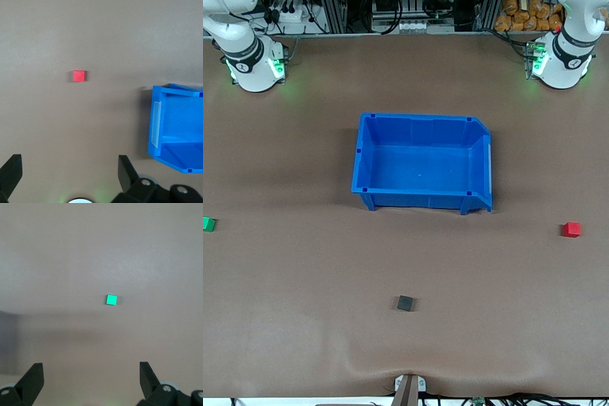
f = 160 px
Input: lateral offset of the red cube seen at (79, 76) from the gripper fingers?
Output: right 9 mm
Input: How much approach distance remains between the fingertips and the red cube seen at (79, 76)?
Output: 384 mm
